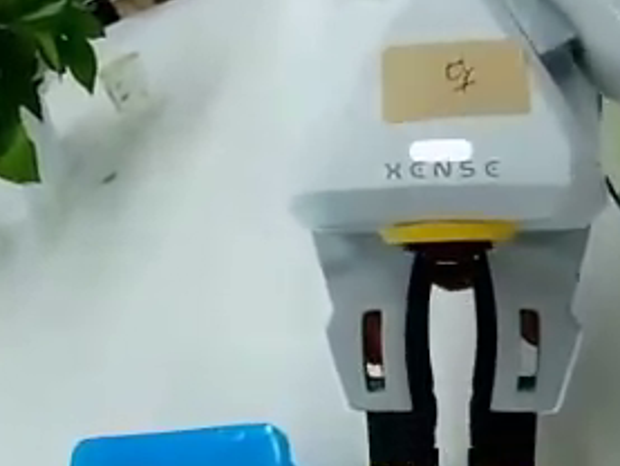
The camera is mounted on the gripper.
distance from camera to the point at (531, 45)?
7.6 centimetres.
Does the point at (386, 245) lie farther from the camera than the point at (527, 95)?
Yep.
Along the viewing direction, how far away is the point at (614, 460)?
17.2 centimetres.
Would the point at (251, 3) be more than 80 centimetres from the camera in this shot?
Yep.
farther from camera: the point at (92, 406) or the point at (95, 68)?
The point at (95, 68).
